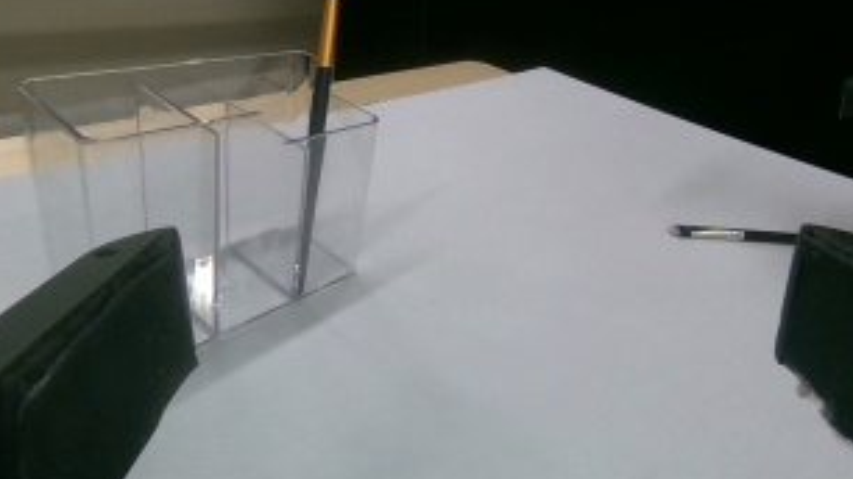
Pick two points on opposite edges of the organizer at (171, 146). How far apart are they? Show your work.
True size ≈ 12.9 cm
Opposite edges: (43, 217), (365, 182)
Apparent size = sqrt((365 - 43)^2 + (217 - 182)^2) = 324 px
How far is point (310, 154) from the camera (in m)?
0.252
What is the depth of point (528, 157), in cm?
48.9
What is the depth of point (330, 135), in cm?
25.5
